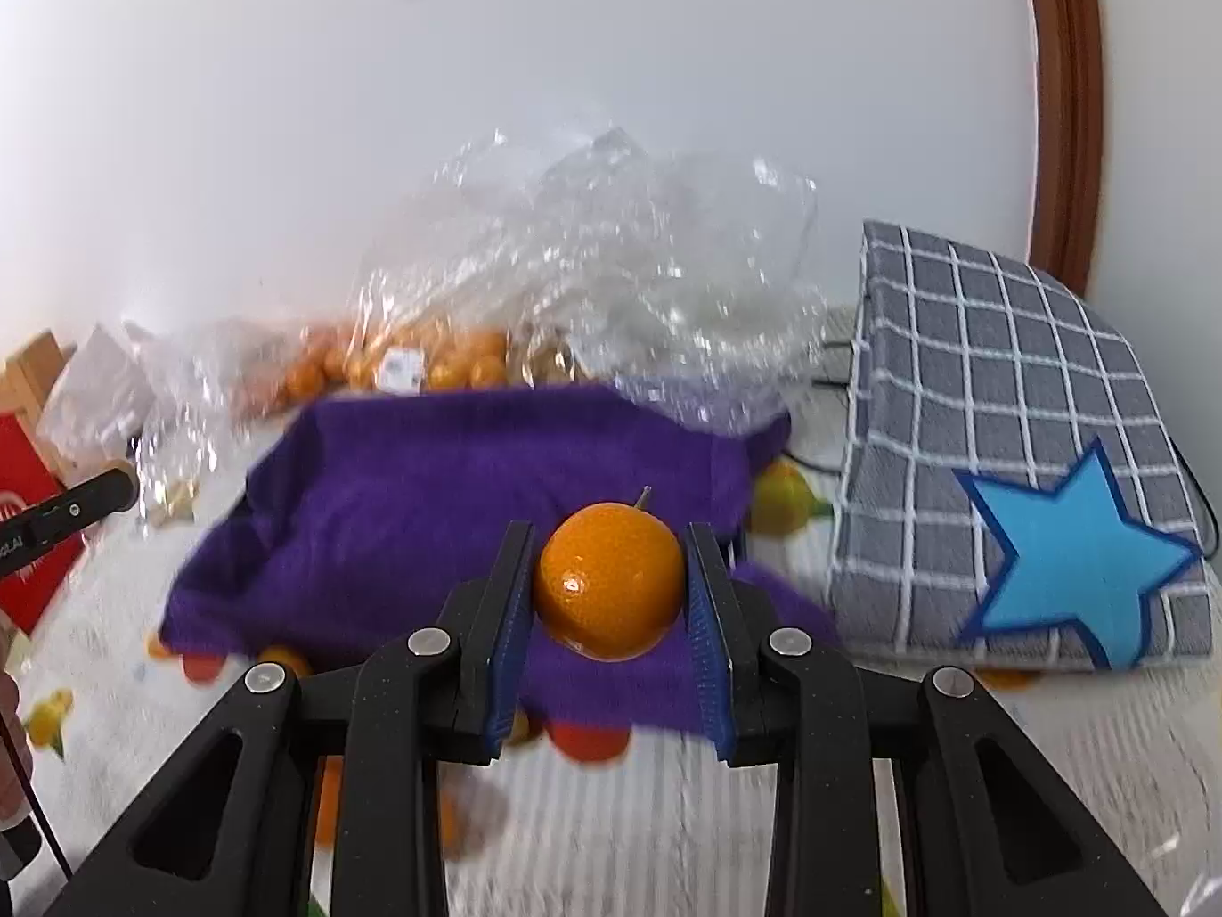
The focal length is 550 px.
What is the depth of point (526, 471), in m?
0.350
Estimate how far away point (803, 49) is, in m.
0.386
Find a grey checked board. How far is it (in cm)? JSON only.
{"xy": [981, 368], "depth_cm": 29.6}
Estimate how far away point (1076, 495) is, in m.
0.221
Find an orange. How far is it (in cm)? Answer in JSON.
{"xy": [610, 569], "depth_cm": 10.2}
